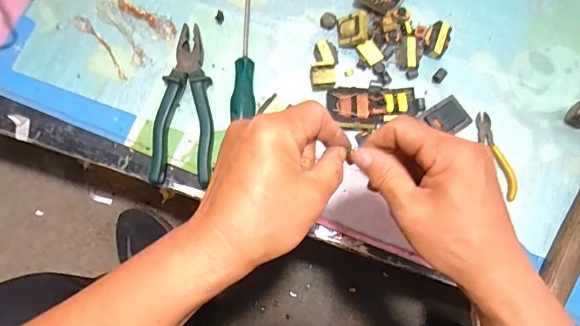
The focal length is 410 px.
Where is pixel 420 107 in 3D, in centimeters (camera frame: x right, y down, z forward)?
(15.6, -6.5, 47.8)

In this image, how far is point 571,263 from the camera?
1.371 ft

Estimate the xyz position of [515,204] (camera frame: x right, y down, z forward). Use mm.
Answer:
(257, 47, 454)

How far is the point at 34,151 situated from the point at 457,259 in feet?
2.629

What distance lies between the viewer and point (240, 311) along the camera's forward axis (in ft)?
2.327

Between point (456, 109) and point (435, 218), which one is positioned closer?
point (435, 218)

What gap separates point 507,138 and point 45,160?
30.87 inches

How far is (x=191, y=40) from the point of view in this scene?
50.9 cm

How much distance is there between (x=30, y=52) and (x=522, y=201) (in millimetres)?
627

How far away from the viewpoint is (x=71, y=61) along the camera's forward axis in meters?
0.521

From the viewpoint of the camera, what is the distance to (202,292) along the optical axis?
0.227 m

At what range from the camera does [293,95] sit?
1.645 ft

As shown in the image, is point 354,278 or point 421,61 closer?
point 421,61

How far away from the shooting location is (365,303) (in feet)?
2.351

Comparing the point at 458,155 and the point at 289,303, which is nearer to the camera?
the point at 458,155

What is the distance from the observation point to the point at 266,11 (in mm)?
528

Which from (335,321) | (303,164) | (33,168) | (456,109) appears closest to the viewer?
(303,164)

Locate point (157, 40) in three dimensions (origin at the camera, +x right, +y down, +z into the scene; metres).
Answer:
(-0.169, -0.156, 0.522)

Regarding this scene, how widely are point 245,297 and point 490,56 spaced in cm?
53.6

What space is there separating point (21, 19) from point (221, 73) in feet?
0.904

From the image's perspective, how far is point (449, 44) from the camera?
0.503m

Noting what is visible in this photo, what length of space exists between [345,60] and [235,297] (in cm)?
44.4

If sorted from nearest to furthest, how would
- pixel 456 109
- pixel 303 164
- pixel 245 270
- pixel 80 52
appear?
pixel 245 270 → pixel 303 164 → pixel 456 109 → pixel 80 52
